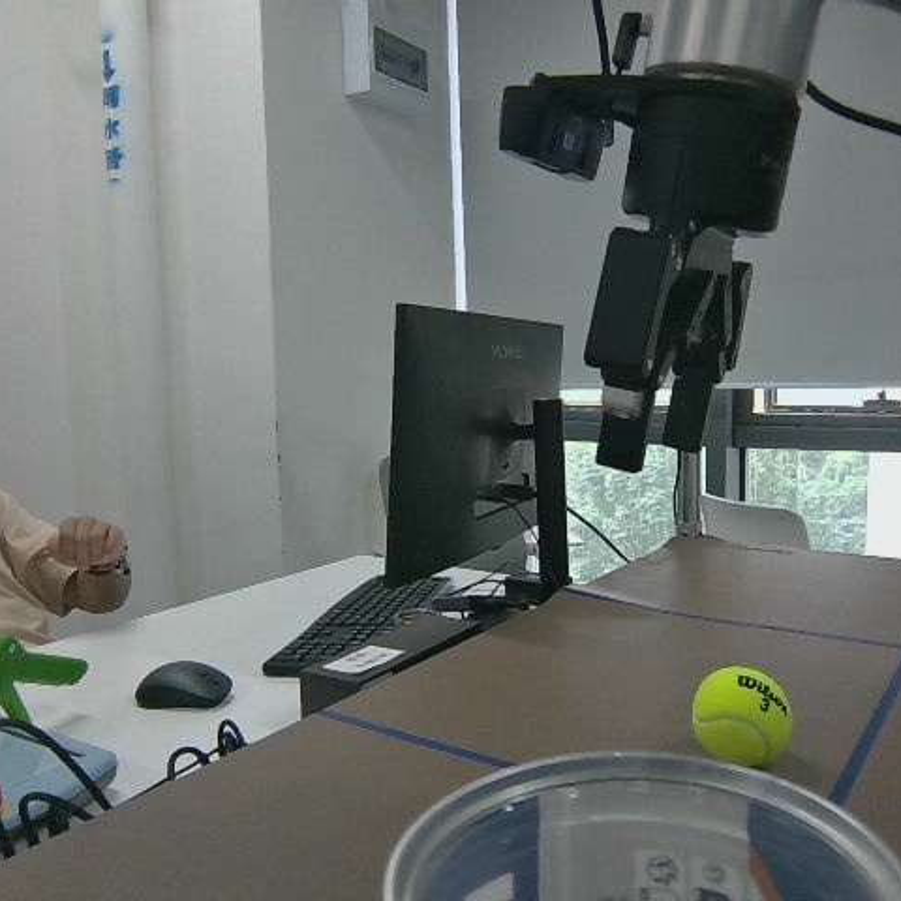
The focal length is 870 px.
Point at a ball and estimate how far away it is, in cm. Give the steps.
Location: (742, 704)
Opposite edges: (693, 717), (791, 717)
Size in the image = 791 − 693 = 98 px
Actual size ≈ 6.6 cm
Distance from the camera = focal length × actual size / size in the image = 870 × 6.6 / 98 = 58.6 cm
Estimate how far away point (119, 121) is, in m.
2.180
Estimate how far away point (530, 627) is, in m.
0.925
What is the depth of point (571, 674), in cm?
78.6
